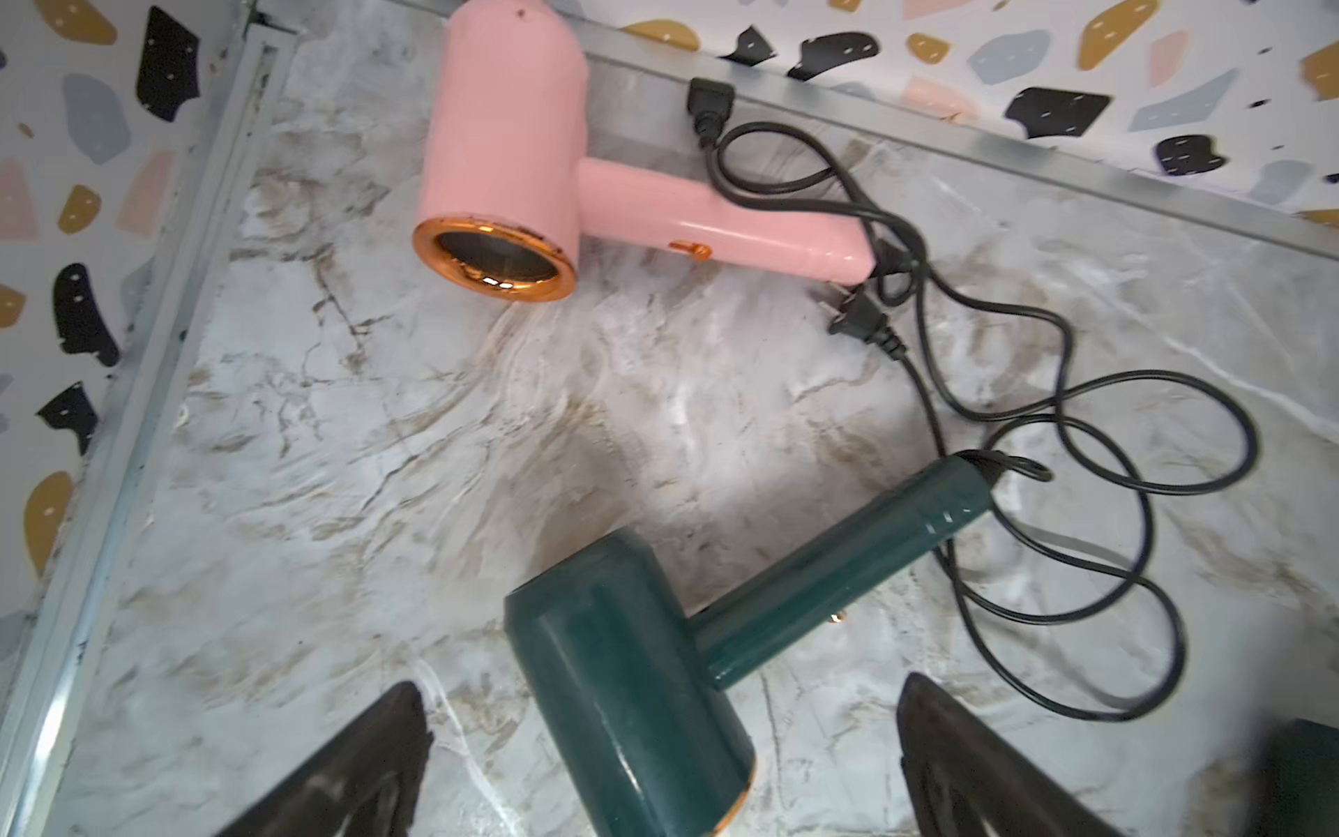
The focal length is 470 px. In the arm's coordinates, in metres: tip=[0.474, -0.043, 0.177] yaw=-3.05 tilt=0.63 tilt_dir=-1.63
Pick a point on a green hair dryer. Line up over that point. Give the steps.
Green hair dryer: pixel (623, 688)
Where the gripper would land: (636, 607)
Error right in the picture ≈ -0.007 m
Error up in the picture ≈ -0.028 m
Picture right, in the arm's axes = (cos(yaw), sin(yaw)) = (cos(-3.05), sin(-3.05)) = (-0.996, -0.091)
Picture up, in the arm's axes = (-sin(yaw), cos(yaw)) = (0.091, -0.996)
Move = error right × picture right + error up × picture up = -0.007 × (-0.996, -0.091) + (-0.028) × (0.091, -0.996) = (0.004, 0.029) m
Goal = tip + move = (0.474, -0.043) + (0.004, 0.029) = (0.478, -0.014) m
Distance to move = √(0.004² + 0.029²) = 0.029 m
Lined up before the move (within 0.02 m)? 0.029 ≥ 0.02, so no
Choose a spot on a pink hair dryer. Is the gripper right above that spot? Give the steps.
Pink hair dryer: pixel (508, 146)
Where the gripper would land: (636, 607)
Error right in the picture ≈ -0.057 m
Error up in the picture ≈ 0.182 m
Picture right, in the arm's axes = (cos(yaw), sin(yaw)) = (cos(-3.05), sin(-3.05)) = (-0.996, -0.091)
Picture up, in the arm's axes = (-sin(yaw), cos(yaw)) = (0.091, -0.996)
Move = error right × picture right + error up × picture up = -0.057 × (-0.996, -0.091) + 0.182 × (0.091, -0.996) = (0.073, -0.176) m
Goal = tip + move = (0.474, -0.043) + (0.073, -0.176) = (0.547, -0.219) m
Distance to move = √(0.073² + (-0.176)²) = 0.191 m
Lined up (within 0.02 m)? 0.191 ≥ 0.02, so no
